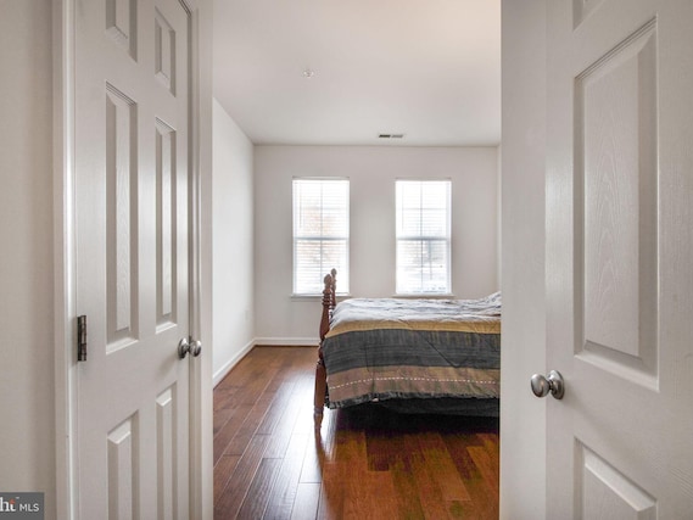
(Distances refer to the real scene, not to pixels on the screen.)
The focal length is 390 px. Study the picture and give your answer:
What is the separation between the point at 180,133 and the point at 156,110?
0.55ft

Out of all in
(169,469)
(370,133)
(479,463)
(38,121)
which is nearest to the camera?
(38,121)

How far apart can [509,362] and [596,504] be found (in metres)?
0.57

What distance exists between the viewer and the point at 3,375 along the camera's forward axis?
685 mm

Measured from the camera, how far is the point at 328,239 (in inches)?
205

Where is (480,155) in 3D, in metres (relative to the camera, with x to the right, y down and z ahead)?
(1.79, -1.40, 5.18)

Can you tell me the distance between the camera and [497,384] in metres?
2.55

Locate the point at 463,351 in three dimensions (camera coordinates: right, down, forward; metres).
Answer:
(0.78, 0.61, 2.59)

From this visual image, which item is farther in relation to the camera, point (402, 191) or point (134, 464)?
point (402, 191)

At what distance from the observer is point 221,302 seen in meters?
3.84

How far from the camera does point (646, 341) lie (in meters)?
0.62

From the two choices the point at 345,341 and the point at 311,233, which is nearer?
the point at 345,341

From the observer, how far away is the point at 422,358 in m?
2.59

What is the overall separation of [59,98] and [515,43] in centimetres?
122

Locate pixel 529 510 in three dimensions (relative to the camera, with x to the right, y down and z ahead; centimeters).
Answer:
(53, 73, 112)

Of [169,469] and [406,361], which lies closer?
[169,469]

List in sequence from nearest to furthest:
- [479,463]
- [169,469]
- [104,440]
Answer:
[104,440]
[169,469]
[479,463]

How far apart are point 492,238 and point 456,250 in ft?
1.67

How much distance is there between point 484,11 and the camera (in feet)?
7.62

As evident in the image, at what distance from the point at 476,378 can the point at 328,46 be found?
2.47 meters

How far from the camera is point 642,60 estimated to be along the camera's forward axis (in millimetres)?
622

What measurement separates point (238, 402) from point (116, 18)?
111 inches

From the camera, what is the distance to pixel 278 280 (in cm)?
518
